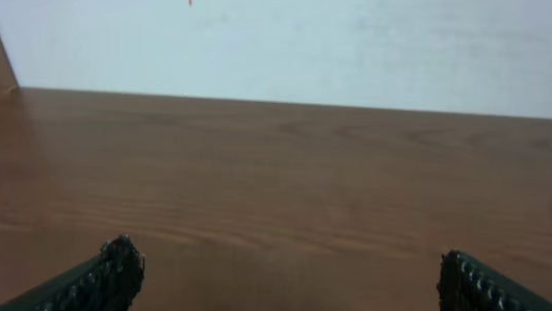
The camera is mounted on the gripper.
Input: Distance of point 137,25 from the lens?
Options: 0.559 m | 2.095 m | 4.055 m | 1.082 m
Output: 0.559 m
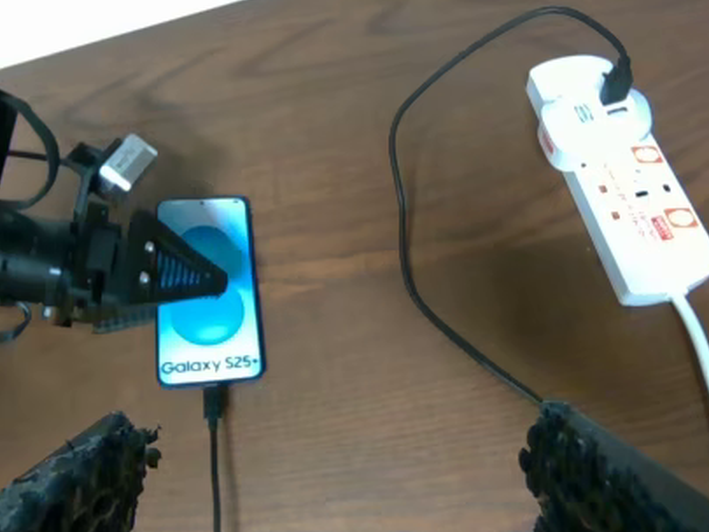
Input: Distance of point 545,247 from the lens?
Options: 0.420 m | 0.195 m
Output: 0.420 m
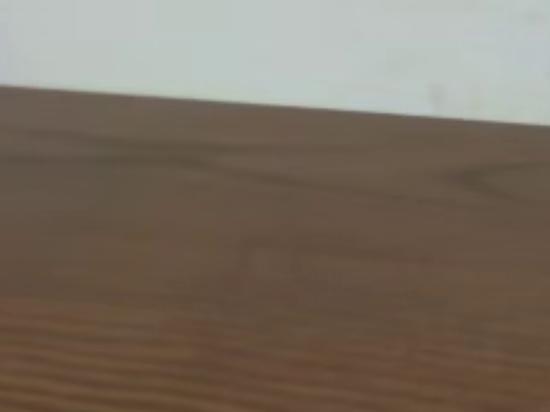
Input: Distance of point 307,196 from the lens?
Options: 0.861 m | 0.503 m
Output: 0.503 m
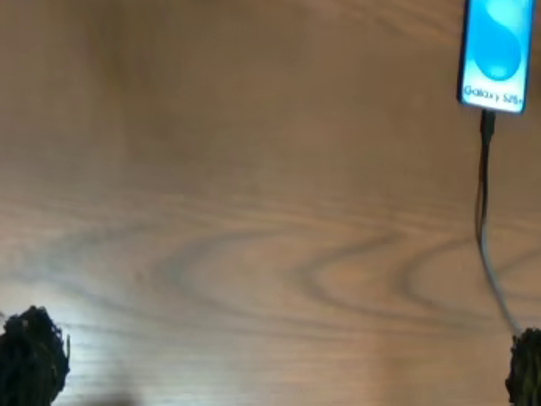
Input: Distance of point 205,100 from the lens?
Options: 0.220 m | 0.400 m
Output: 0.400 m
